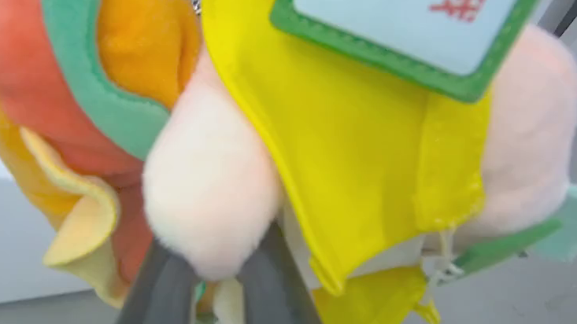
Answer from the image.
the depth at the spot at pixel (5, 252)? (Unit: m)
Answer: 0.348 meters
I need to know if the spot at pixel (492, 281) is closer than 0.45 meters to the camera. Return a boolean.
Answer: false
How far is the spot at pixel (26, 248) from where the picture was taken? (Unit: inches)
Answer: 13.9 inches
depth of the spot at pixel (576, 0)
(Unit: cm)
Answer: 59.8 centimeters
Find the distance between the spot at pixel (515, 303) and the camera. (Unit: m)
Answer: 0.580 meters
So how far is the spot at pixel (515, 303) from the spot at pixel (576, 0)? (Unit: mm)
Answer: 441 millimeters
